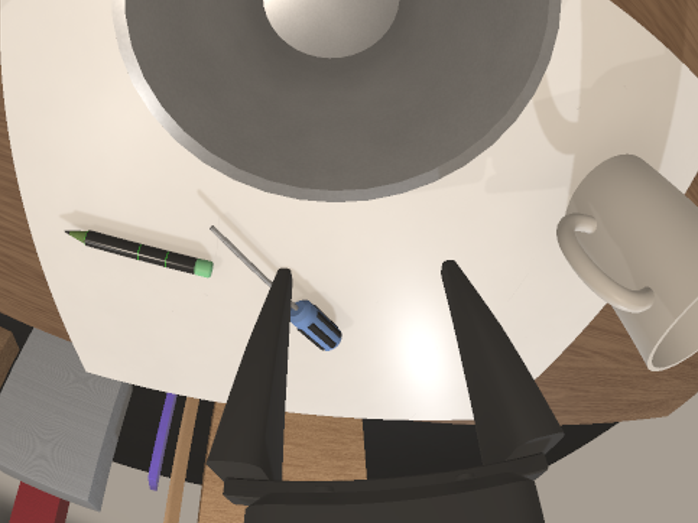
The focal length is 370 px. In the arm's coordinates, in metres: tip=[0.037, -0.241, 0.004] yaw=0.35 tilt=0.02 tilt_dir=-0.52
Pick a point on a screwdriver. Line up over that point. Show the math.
Screwdriver: pixel (299, 309)
Where the gripper would land: (358, 207)
Gap right in the picture ≈ -0.037 m
Gap up in the picture ≈ -0.064 m
Picture right, in the arm's axes = (cos(yaw), sin(yaw)) = (cos(0.35), sin(0.35)) = (0.939, 0.343)
Picture up, in the arm's axes = (-sin(yaw), cos(yaw)) = (-0.343, 0.939)
Move = gap right × picture right + gap up × picture up = -0.037 × (0.939, 0.343) + (-0.064) × (-0.343, 0.939) = (-0.013, -0.073) m
New position = tip + move = (0.037, -0.241) + (-0.013, -0.073) = (0.024, -0.314) m
Distance to move = √((-0.013)² + (-0.073)²) = 0.074 m
Lined up already (within 0.02 m)? 0.074 ≥ 0.02, so no
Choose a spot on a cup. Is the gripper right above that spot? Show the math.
Cup: pixel (335, 68)
Where the gripper would land: (358, 207)
Gap right in the picture ≈ -0.009 m
Gap up in the picture ≈ 0.078 m
Picture right, in the arm's axes = (cos(yaw), sin(yaw)) = (cos(0.35), sin(0.35)) = (0.939, 0.343)
Picture up, in the arm's axes = (-sin(yaw), cos(yaw)) = (-0.343, 0.939)
Move = gap right × picture right + gap up × picture up = -0.009 × (0.939, 0.343) + 0.078 × (-0.343, 0.939) = (-0.035, 0.070) m
New position = tip + move = (0.037, -0.241) + (-0.035, 0.070) = (0.002, -0.171) m
Distance to move = √((-0.035)² + 0.070²) = 0.078 m
Lined up (within 0.02 m)? 0.078 ≥ 0.02, so no
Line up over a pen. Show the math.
Pen: pixel (145, 253)
Where the gripper would land: (358, 207)
Gap right in the picture ≈ -0.126 m
Gap up in the picture ≈ -0.016 m
Picture right, in the arm's axes = (cos(yaw), sin(yaw)) = (cos(0.35), sin(0.35)) = (0.939, 0.343)
Picture up, in the arm's axes = (-sin(yaw), cos(yaw)) = (-0.343, 0.939)
Move = gap right × picture right + gap up × picture up = -0.126 × (0.939, 0.343) + (-0.016) × (-0.343, 0.939) = (-0.113, -0.058) m
New position = tip + move = (0.037, -0.241) + (-0.113, -0.058) = (-0.076, -0.299) m
Distance to move = √((-0.113)² + (-0.058)²) = 0.127 m
Lined up already (within 0.02 m)? 0.127 ≥ 0.02, so no
